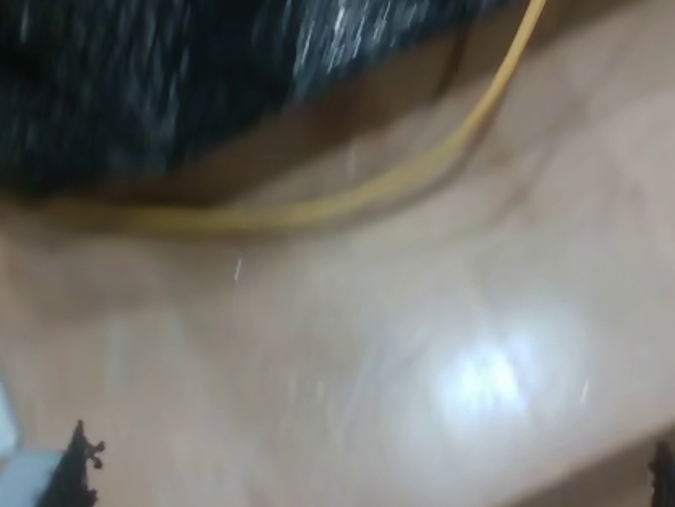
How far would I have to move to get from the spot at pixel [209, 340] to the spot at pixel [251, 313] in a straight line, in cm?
About 2.0 cm.

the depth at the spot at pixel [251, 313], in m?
0.407 m.

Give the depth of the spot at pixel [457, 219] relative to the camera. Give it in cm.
Estimated at 41.0 cm.

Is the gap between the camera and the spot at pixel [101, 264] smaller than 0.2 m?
nope

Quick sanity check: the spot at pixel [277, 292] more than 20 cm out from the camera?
yep

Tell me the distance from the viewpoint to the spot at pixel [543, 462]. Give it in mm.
387 mm from the camera.

